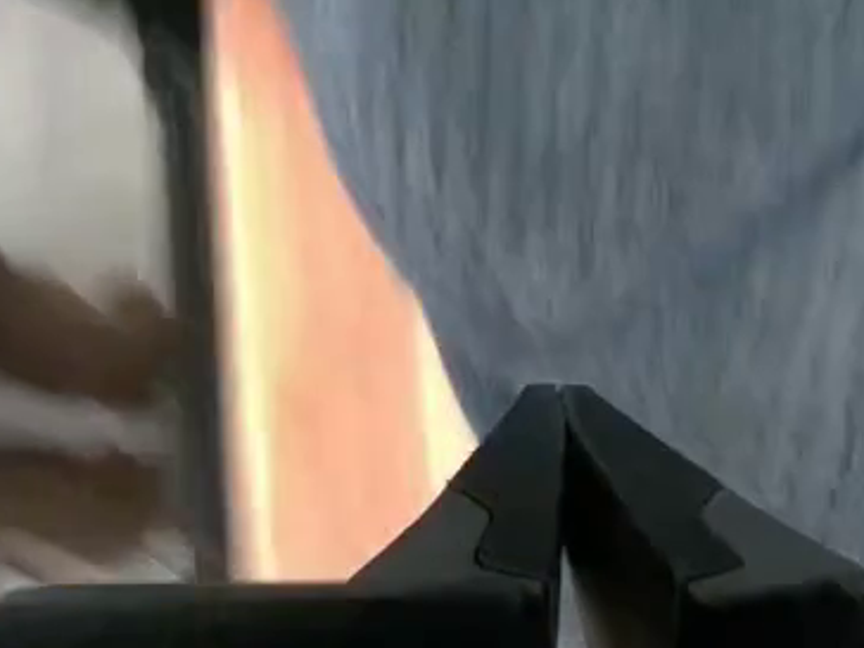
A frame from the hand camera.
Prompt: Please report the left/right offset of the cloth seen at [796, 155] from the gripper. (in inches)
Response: right by 2.0

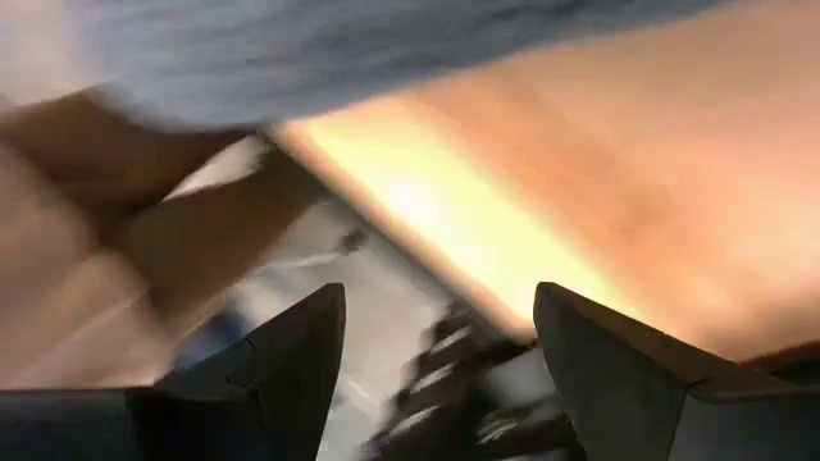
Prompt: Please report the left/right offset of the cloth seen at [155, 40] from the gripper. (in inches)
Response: left by 4.2

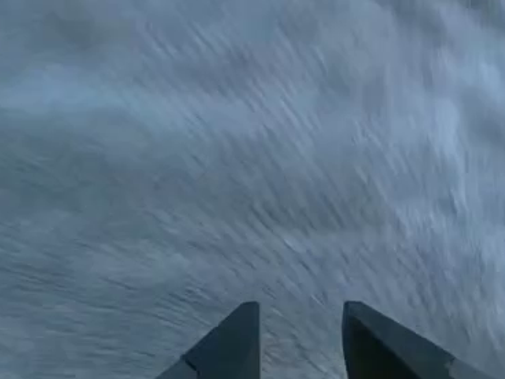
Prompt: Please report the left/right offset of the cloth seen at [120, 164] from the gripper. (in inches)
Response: left by 3.1

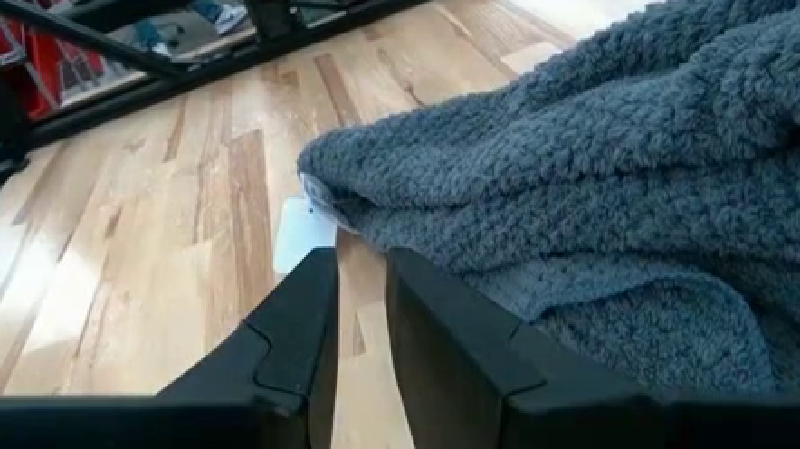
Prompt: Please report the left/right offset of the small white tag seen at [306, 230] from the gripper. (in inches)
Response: left by 0.6

